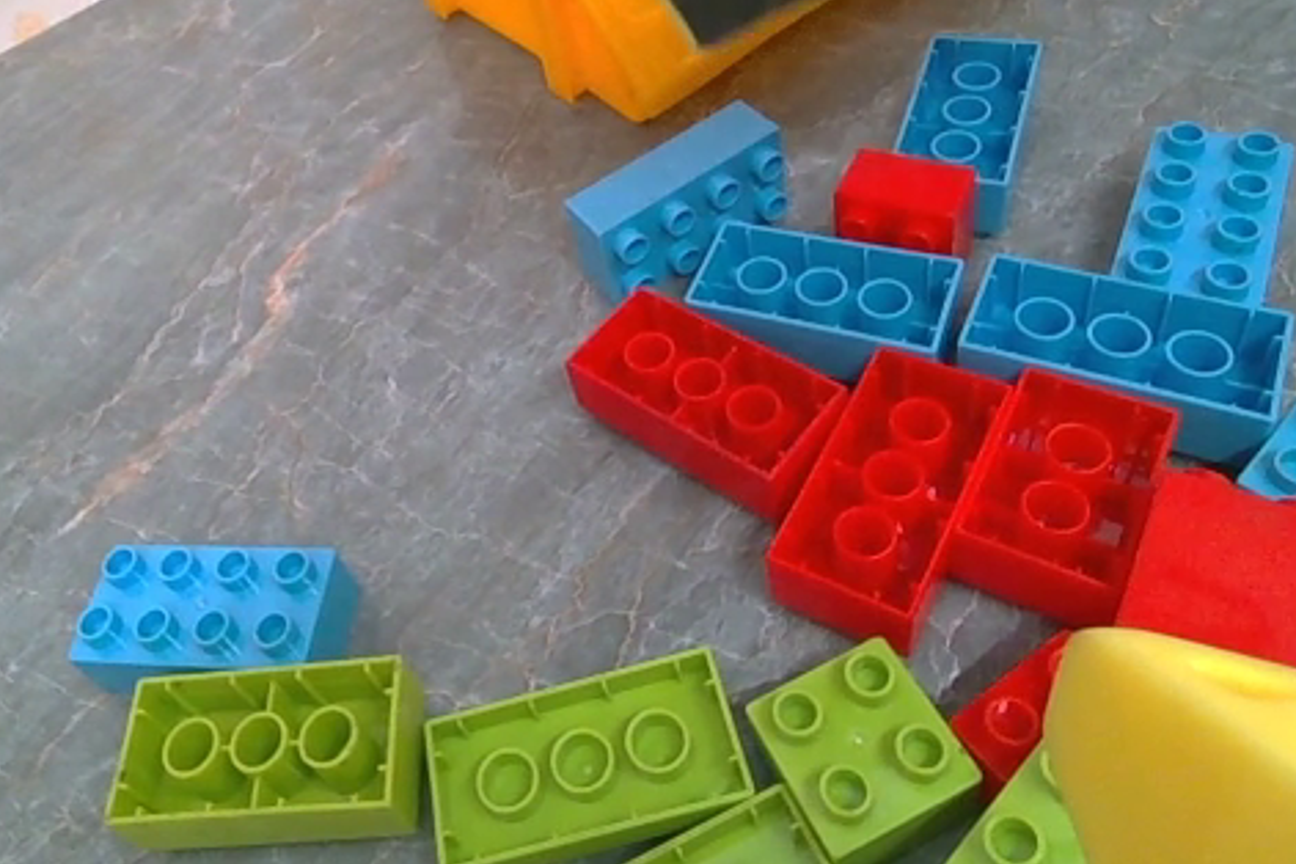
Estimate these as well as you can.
Moving the lime green brick at (295, 755) only sideways to close the gap with the blue lego at (1192, 356), does it go right or left?
Right

A tight bounding box around the blue brick at (171, 606) must grow to also include the blue lego at (1192, 356). Which side edge has to be pushed outward, the right or left one?
Right

With pixel columns counted from the left edge, is the lime green brick at (295, 755)'s column minus the centre column negative or positive?
Negative

